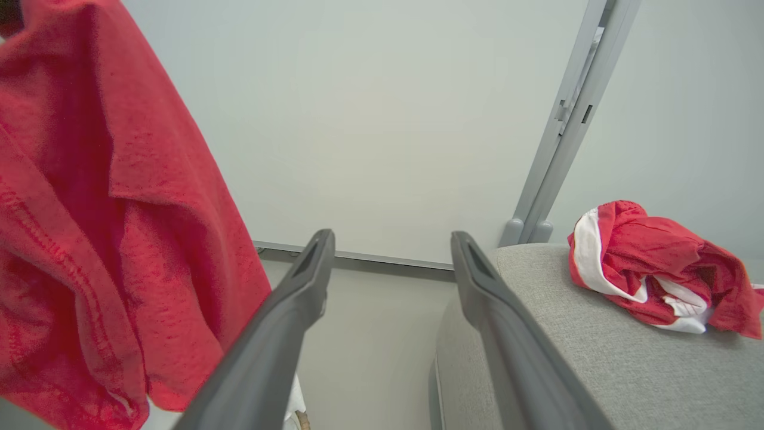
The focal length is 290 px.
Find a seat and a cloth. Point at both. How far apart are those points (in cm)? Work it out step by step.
Seat: at (669, 380), depth ≈ 23.0 cm
Cloth: at (661, 272), depth ≈ 27.2 cm
Gap in the image plane ≈ 8.7 cm
Depth gap = 27.2 - 23.0 = 4.2 cm
Straight-line distance = √(gap in the image plane² + depth gap²) = √(8.7² + 4.2²) = 9.7 cm
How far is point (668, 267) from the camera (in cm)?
26.3
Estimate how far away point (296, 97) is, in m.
0.590
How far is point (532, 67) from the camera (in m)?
0.532
